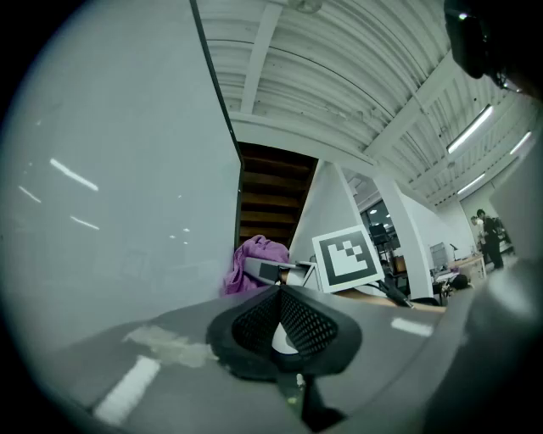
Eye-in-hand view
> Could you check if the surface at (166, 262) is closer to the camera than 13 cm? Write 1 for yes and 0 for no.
1
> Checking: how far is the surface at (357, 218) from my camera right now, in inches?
44.7
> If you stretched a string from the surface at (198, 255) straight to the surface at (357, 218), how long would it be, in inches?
53.1
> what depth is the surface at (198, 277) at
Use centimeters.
11.0
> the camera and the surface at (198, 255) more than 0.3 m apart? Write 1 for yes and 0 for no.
0
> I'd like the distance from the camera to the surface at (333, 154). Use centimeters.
132.2
